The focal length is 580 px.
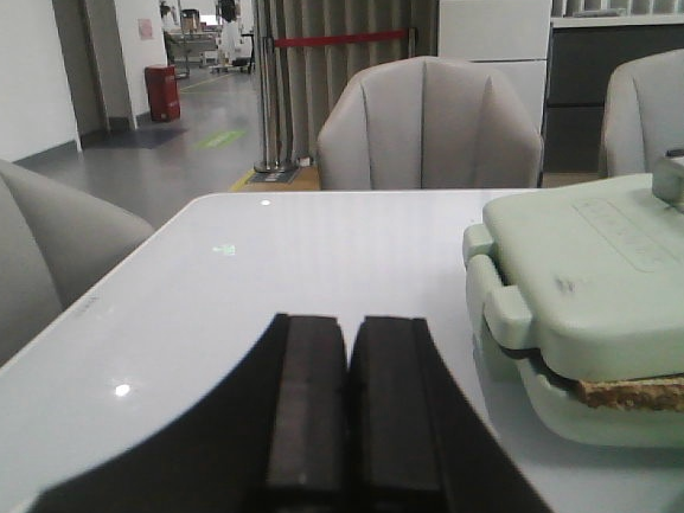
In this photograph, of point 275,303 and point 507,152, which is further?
point 507,152

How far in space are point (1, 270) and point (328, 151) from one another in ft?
2.430

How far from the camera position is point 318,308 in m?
0.576

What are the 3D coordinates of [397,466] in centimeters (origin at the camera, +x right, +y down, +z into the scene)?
(0.7, 2.7, 7.5)

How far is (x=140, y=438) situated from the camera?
416mm

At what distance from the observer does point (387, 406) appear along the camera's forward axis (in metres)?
0.087

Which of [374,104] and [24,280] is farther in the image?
[374,104]

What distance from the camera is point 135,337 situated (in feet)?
1.786

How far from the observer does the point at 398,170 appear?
4.477ft

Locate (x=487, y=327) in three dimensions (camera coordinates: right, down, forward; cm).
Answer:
(10.4, 5.0, 41.5)

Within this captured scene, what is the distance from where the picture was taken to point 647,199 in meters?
0.460

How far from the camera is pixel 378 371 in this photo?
0.095 metres

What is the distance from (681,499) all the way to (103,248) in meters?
0.673

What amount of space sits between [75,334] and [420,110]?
99.2cm

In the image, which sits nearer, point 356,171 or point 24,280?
point 24,280

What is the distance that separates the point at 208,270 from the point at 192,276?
1.9cm

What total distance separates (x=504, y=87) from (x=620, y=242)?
96.5 centimetres

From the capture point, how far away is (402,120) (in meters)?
1.340

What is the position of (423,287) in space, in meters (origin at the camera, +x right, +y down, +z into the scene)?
(0.085, 0.032, 0.604)

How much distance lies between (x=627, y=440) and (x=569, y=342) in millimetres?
71

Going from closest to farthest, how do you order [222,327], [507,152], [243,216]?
[222,327] → [243,216] → [507,152]

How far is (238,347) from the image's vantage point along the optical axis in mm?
518

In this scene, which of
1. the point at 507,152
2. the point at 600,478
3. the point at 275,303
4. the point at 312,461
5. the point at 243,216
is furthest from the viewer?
the point at 507,152
